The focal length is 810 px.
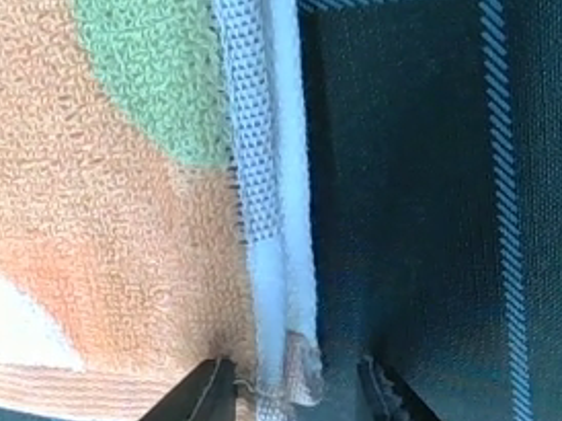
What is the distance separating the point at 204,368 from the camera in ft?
0.450

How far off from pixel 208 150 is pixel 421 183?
34mm

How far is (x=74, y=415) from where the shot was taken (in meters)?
0.170

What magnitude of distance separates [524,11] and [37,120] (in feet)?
0.259

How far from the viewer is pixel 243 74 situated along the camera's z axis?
0.121 metres

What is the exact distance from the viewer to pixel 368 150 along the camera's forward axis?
0.126m

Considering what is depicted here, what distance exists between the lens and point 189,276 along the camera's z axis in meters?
0.143

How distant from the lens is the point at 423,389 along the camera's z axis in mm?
145

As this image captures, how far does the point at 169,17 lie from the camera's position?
121 millimetres

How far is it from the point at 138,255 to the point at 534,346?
71 mm

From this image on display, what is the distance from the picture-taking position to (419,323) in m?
0.138

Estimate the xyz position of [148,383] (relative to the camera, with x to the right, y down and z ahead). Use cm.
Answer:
(-2.7, 3.5, 16.0)

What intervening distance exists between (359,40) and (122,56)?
0.037 meters

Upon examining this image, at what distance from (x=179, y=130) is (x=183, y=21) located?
0.69 inches

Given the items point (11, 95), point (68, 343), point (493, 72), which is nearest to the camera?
point (493, 72)

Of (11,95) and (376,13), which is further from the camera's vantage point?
(11,95)

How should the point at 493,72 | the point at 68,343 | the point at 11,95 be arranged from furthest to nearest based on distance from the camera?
the point at 68,343, the point at 11,95, the point at 493,72

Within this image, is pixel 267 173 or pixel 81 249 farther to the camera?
pixel 81 249

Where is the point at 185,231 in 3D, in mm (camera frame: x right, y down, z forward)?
(-16, 4, 138)

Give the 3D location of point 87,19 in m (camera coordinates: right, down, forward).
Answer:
(-0.029, -0.029, 0.126)

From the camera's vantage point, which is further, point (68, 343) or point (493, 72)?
point (68, 343)

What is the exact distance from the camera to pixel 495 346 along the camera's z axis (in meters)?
0.135
